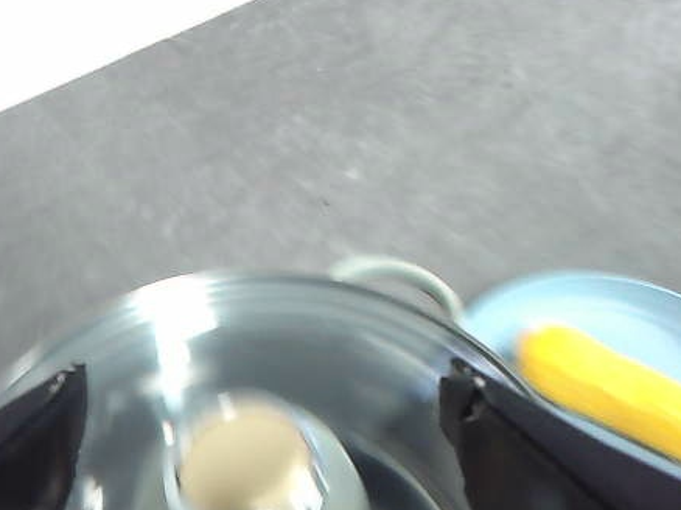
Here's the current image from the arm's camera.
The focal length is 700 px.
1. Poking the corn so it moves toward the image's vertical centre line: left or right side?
right
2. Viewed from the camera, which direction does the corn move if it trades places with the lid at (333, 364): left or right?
left
